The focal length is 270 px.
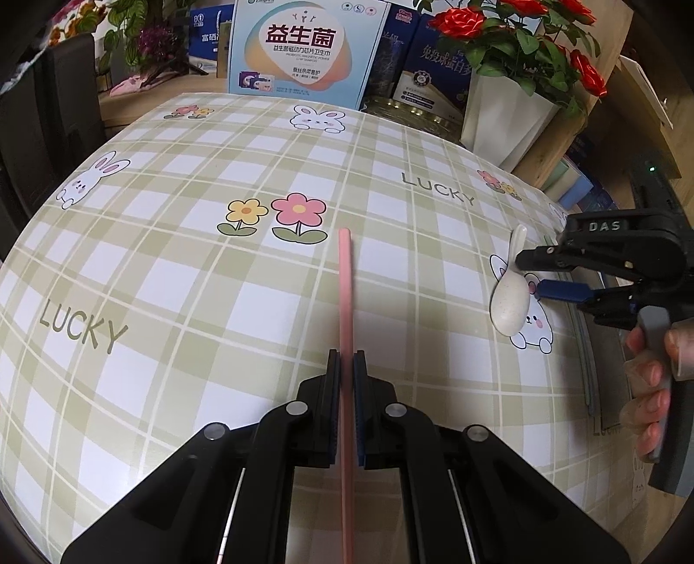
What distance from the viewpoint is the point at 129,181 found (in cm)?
17.6

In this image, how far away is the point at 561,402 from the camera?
0.495 ft

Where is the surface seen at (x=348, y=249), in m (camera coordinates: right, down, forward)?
(0.002, -0.026, 0.176)

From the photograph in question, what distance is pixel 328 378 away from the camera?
0.10 metres

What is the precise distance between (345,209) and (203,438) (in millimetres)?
185

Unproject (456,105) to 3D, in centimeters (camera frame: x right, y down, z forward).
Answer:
(28.1, -46.1, 51.3)

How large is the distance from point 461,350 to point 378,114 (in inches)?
18.20

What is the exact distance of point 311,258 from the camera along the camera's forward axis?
0.563 ft

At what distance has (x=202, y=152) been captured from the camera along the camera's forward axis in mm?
217

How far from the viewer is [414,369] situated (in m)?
0.14

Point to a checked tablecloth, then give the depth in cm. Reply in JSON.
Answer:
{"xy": [182, 277], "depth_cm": 14.2}

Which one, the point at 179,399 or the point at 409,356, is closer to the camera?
the point at 179,399

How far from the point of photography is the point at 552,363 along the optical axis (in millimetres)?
170

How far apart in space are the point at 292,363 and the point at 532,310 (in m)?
0.21

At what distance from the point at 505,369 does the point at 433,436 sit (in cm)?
12.8

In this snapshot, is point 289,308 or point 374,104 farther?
point 374,104

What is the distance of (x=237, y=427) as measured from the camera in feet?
0.35

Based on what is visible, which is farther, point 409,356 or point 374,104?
point 374,104
